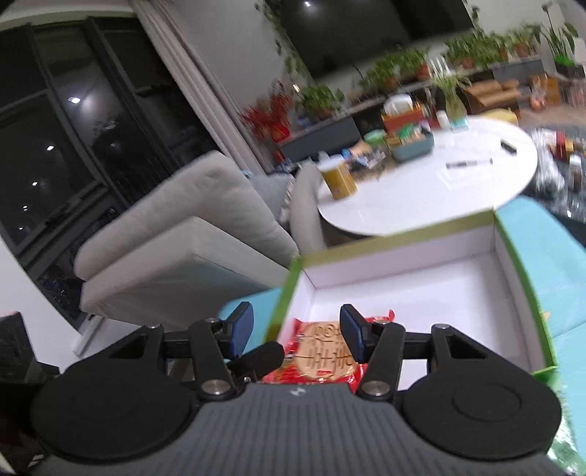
### what's the real distance the point at <288, 110> to the point at <475, 232>
Use meters.
Approximately 2.18 m.

### Estimate the real-world distance between the point at <262, 38> and the point at <217, 86>. Use meters.
Approximately 0.58 m.

### The point at <235, 94> to the point at <466, 199>, how far in meters?
Approximately 2.23 m.

### Where along the depth axis is the point at <288, 110>, counting from the camera in meters?
Approximately 2.13 m.

### What distance is the point at <475, 232> from the camera at in meters?
Approximately 0.28 m.

### What's the distance from my viewpoint to the point at <262, 38> in meters?
Approximately 1.81 m.

### depth of the point at <235, 94>
Use meters.
Approximately 2.14 m.

### What's the camera depth reading for the point at <299, 364> in meters?
Approximately 0.26 m.

